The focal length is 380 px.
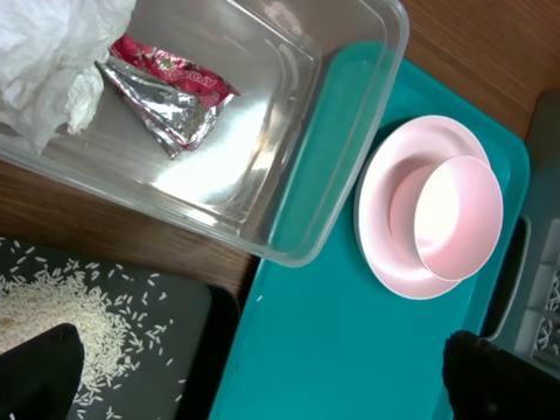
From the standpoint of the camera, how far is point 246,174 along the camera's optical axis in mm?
322

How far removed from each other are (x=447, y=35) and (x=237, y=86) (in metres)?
0.250

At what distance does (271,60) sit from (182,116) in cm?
10.1

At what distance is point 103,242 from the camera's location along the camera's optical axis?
0.922 ft

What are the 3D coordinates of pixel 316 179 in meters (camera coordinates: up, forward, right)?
(0.024, 0.293, 0.028)

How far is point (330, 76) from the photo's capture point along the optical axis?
0.332 meters

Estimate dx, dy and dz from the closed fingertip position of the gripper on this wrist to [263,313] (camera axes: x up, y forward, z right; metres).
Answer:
(-0.059, 0.246, -0.011)

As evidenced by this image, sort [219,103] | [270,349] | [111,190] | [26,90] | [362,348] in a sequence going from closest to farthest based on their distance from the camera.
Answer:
1. [26,90]
2. [111,190]
3. [219,103]
4. [270,349]
5. [362,348]

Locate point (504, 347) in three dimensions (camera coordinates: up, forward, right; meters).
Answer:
(-0.154, 0.432, 0.252)

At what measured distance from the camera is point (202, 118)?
0.276 m

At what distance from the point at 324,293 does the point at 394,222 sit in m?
0.097

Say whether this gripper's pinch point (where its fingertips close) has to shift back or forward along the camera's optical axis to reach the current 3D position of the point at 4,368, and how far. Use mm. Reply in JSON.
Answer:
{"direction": "back", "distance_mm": 28}

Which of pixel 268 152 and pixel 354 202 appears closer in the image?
pixel 268 152

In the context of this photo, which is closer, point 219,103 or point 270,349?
point 219,103

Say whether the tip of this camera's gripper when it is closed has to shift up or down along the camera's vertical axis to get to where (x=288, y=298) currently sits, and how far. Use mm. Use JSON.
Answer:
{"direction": "down", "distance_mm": 47}

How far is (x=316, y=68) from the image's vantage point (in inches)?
13.21

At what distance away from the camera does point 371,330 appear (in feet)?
1.308

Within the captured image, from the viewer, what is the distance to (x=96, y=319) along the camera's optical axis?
0.917 ft

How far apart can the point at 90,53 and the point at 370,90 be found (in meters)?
0.173

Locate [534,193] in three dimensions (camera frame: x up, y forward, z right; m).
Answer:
(0.020, 0.456, 0.301)

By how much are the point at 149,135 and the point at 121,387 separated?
0.199 meters

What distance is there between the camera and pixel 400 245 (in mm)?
375

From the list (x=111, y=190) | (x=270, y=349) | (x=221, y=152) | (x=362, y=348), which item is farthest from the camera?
(x=362, y=348)

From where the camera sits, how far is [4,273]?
0.251 metres

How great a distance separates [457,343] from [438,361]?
0.409 m

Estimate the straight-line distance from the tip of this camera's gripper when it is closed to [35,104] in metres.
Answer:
0.162

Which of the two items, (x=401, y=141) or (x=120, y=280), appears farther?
(x=401, y=141)
